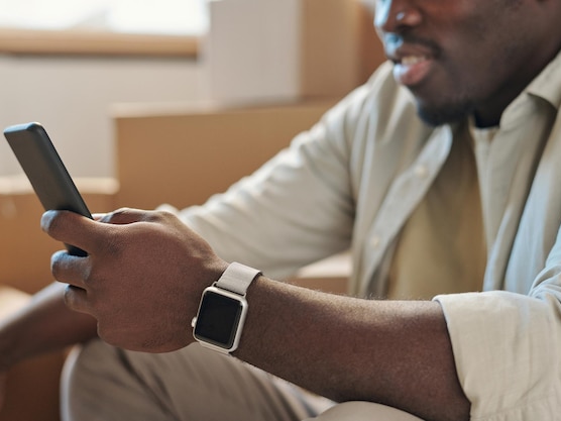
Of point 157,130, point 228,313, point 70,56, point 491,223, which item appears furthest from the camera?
point 70,56

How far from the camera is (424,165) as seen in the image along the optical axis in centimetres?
106

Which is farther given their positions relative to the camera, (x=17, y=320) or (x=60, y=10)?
(x=60, y=10)

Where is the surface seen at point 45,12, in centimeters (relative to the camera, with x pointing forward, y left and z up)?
(234, 67, 56)

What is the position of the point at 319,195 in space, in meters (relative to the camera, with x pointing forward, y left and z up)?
(1.18, -0.06, 0.02)

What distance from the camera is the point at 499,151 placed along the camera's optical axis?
37.9 inches

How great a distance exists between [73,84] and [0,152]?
27 cm

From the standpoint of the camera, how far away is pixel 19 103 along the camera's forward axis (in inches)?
86.0

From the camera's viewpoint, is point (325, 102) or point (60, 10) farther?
point (60, 10)

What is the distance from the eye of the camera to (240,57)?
1.68 meters

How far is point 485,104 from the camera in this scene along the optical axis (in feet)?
3.38

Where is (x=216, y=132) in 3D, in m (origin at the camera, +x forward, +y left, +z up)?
(1.54, 0.12, 0.15)

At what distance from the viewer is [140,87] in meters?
2.31

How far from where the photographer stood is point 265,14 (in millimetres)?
1639

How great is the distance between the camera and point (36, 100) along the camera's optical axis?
220 centimetres

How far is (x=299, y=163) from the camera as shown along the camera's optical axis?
1199 mm

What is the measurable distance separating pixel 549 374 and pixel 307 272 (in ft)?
2.48

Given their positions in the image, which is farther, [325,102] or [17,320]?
[325,102]

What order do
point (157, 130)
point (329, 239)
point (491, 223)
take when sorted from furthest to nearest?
point (157, 130) > point (329, 239) > point (491, 223)

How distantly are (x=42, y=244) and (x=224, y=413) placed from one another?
0.62m

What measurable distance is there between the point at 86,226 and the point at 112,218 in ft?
0.14

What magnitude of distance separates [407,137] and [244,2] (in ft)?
2.19

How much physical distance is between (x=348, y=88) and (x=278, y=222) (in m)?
0.62
